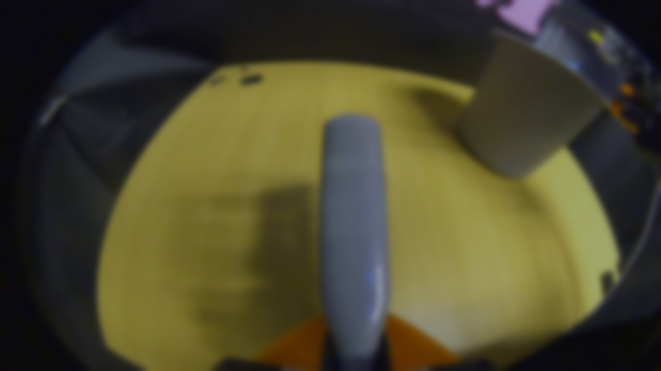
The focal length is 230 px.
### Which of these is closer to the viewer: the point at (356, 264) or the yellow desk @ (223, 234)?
The point at (356, 264).

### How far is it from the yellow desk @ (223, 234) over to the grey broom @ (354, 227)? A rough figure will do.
17 centimeters.

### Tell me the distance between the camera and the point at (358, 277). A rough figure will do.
9 centimeters.

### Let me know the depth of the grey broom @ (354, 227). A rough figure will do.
10 centimeters.

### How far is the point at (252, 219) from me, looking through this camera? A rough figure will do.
23 centimeters.

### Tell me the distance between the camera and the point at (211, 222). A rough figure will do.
22 centimeters.

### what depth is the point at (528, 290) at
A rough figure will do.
18 centimeters.

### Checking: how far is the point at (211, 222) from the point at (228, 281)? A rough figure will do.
8 centimeters.

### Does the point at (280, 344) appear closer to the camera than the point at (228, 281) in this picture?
Yep.

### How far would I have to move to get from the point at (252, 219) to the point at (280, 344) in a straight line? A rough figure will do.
16 centimeters.

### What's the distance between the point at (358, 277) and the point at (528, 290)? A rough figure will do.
28 centimeters.

